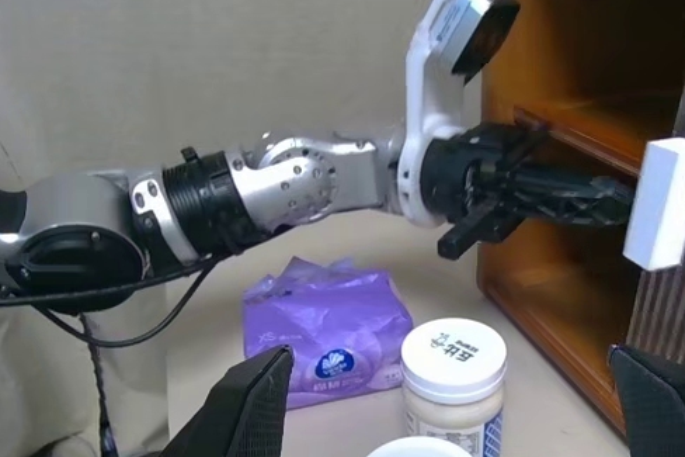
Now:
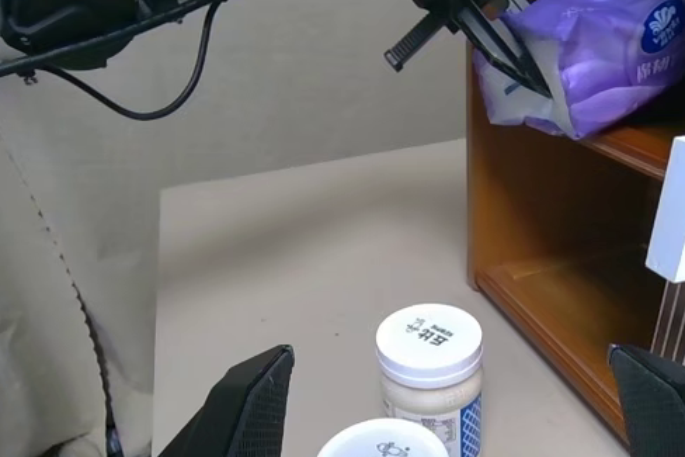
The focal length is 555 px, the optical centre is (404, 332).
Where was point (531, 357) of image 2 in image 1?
[542, 366]
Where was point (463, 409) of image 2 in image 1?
[487, 423]
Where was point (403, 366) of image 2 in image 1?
[429, 381]
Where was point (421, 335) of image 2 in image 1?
[447, 350]
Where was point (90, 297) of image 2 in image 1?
hidden
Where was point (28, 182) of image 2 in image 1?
[23, 179]
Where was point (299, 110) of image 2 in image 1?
[298, 109]
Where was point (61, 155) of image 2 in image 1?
[56, 152]
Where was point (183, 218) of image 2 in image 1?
hidden
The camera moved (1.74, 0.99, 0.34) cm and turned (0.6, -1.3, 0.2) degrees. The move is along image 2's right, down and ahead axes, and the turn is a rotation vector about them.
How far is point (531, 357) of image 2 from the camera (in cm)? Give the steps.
Match in image 1: (542, 366)
Lens distortion: small
Corrected for the turn = (542, 366) rotated by (-0.6, 1.3, -0.2) degrees = (556, 372)
Shift in x = 556 - 531 = 25 px
Pixels from centre = 556 - 404 = 152 px
Depth = (focal length * move right - pixels from centre * move ahead) / shift = (555 * 1.74 - 152 * 0.34) / 25 = (965.7 - 51.68) / 25 = 914.02 / 25 = 36.6 cm
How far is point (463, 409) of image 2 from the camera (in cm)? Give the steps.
Match in image 1: (487, 423)
Lens distortion: small
Corrected for the turn = (487, 423) rotated by (-0.6, 1.3, -0.2) degrees = (500, 429)
Shift in x = 500 - 463 = 37 px
Pixels from centre = 500 - 404 = 96 px
Depth = (focal length * move right - pixels from centre * move ahead) / shift = (555 * 1.74 - 96 * 0.34) / 37 = (965.7 - 32.64) / 37 = 933.06 / 37 = 25.2 cm
